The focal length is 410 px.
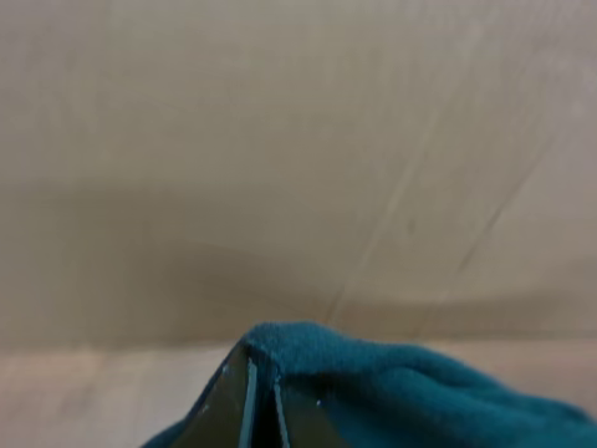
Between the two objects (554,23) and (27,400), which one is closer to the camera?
(554,23)

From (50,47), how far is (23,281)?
0.256 metres

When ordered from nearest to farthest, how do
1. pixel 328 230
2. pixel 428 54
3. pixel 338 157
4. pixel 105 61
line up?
pixel 105 61 → pixel 428 54 → pixel 338 157 → pixel 328 230

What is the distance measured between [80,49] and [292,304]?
352mm

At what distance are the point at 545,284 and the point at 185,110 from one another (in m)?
0.523

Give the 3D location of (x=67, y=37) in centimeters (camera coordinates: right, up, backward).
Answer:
(-15.1, 12.2, -25.1)

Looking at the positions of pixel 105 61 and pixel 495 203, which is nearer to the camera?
pixel 105 61

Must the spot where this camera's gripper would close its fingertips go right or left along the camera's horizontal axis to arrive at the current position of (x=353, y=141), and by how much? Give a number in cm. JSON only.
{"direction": "right", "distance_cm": 5.5}

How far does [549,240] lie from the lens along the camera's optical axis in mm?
505

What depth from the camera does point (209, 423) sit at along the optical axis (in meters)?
0.059

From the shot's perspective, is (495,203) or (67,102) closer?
(67,102)

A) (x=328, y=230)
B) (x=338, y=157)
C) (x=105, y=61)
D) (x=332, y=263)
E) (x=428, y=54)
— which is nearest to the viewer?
(x=105, y=61)

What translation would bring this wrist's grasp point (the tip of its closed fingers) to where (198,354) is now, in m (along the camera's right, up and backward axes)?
(-0.122, -0.135, -0.422)

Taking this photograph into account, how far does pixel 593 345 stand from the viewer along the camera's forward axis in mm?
679

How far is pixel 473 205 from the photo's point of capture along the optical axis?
1.434 feet

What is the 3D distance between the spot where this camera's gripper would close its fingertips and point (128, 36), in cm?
24.9

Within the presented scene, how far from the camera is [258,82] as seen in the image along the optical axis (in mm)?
298

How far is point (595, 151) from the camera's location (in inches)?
16.43

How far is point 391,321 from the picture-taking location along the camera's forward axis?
0.568 meters

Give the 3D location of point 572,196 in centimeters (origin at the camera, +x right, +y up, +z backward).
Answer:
(29.4, 3.0, -45.6)

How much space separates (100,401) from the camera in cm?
44.6

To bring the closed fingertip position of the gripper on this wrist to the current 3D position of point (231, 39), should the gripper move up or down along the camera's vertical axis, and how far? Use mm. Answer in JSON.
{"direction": "up", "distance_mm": 160}

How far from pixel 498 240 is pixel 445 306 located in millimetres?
124

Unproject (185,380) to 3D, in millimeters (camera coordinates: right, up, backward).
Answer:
(-139, -193, -488)

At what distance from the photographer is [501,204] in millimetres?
444

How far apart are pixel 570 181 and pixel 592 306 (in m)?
0.299

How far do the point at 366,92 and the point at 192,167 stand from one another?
0.154 m
